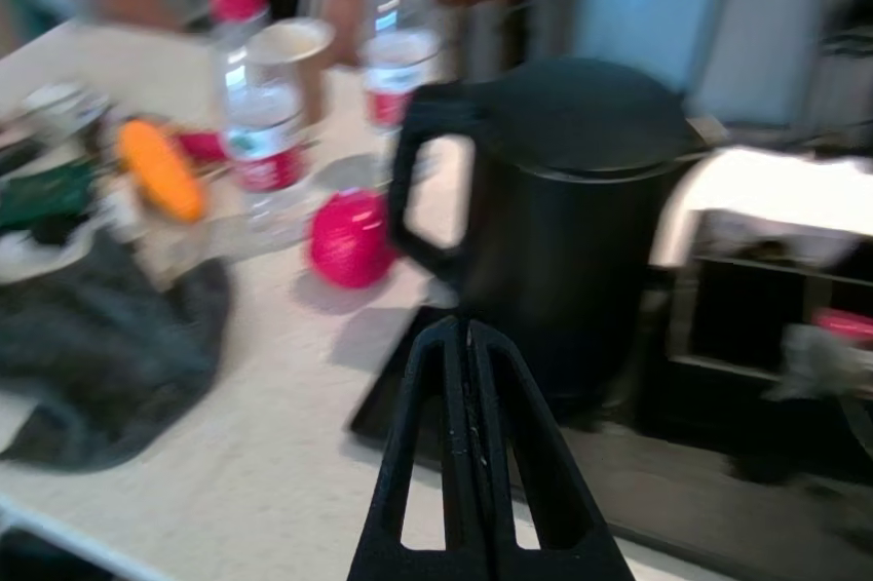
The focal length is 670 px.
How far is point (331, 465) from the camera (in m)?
0.45
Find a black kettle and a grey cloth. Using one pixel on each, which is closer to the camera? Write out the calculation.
Black kettle: at (590, 145), depth: about 34.8 cm
Grey cloth: at (101, 345), depth: about 49.6 cm
Compare the depths: 34.8 < 49.6
Closer: black kettle
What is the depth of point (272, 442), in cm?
46.3
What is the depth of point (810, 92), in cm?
131.4
